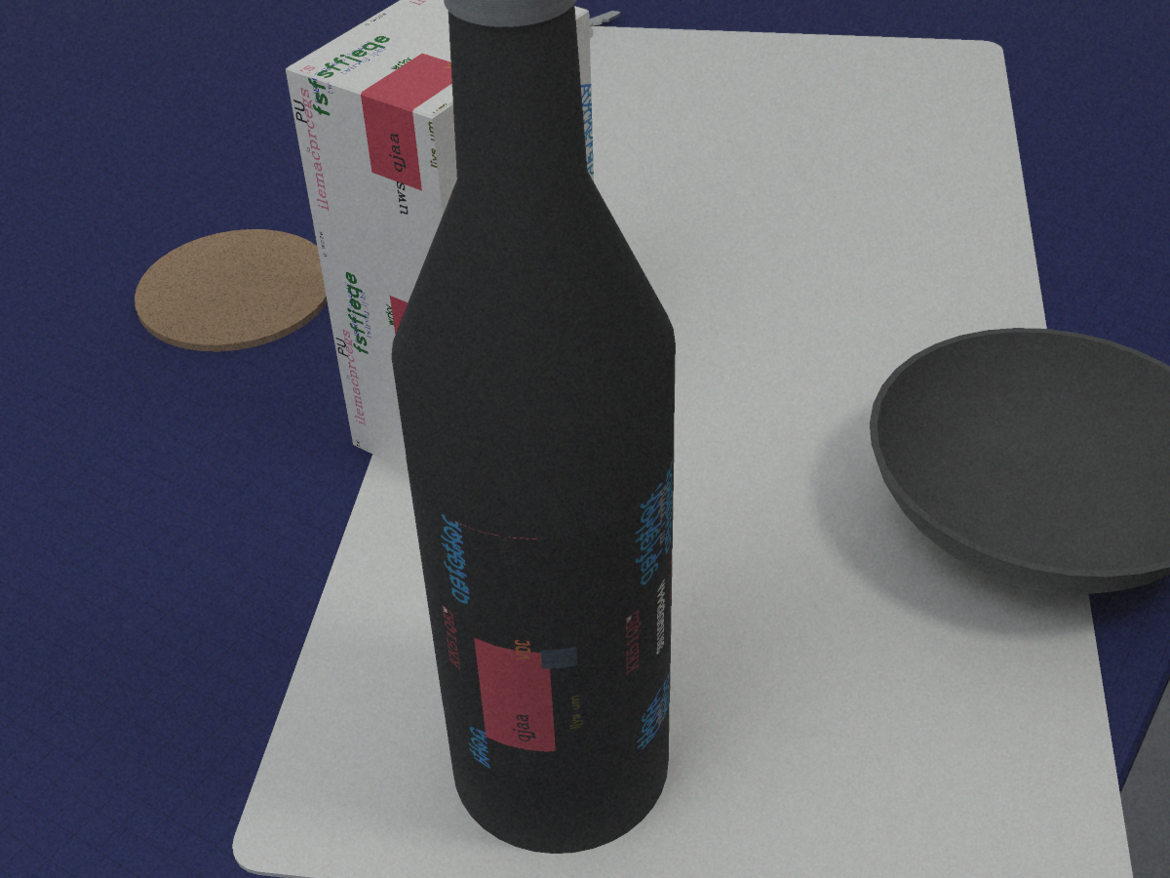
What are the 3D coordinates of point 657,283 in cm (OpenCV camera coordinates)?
(3.6, -7.7, 72.6)

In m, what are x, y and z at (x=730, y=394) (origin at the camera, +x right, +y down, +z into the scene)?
(0.066, -0.020, 0.661)

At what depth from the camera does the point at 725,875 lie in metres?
0.480

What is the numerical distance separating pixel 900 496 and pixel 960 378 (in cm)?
9.7

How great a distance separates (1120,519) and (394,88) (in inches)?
13.07

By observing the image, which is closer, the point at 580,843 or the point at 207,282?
the point at 580,843

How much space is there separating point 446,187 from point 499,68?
0.193 meters

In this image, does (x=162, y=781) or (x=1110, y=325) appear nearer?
(x=162, y=781)

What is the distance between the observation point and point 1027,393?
62.7cm

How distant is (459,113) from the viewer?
337mm

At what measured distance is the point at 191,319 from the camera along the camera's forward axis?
2.334ft

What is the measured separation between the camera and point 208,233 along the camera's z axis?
0.774 m

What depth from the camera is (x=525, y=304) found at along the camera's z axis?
353 mm

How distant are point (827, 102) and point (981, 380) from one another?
287 millimetres

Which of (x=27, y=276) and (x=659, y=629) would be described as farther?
(x=27, y=276)

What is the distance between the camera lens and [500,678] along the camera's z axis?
1.411ft

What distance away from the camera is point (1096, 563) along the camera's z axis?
0.572 metres
